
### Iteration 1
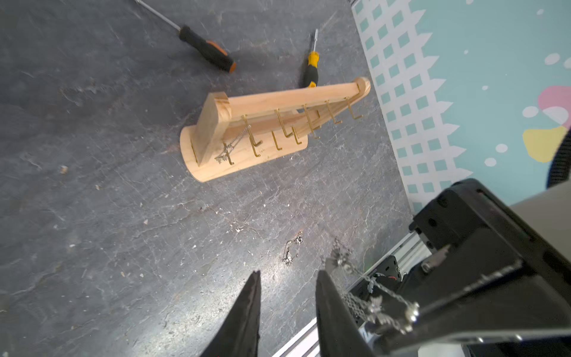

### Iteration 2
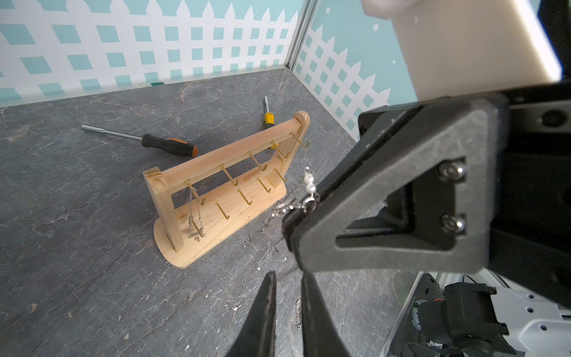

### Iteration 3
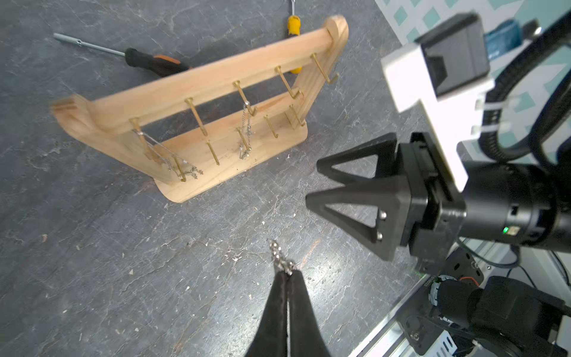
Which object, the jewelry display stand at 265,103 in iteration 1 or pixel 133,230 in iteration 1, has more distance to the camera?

Pixel 133,230 in iteration 1

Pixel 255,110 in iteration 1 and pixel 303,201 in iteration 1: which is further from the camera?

Pixel 303,201 in iteration 1

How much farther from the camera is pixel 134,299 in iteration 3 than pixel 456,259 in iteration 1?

16.3 cm

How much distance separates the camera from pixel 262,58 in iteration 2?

Approx. 71.5 cm

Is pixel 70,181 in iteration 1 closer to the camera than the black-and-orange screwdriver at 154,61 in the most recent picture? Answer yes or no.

Yes

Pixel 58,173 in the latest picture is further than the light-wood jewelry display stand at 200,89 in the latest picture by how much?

Approx. 11.5 cm

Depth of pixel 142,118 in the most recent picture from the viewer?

Approx. 14.7 cm

